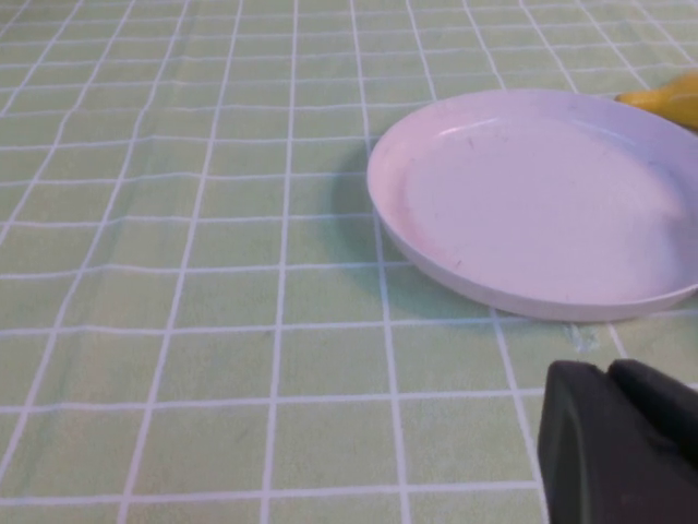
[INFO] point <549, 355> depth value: 28 cm
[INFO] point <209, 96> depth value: 46 cm
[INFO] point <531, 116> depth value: 41 cm
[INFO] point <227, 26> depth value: 55 cm
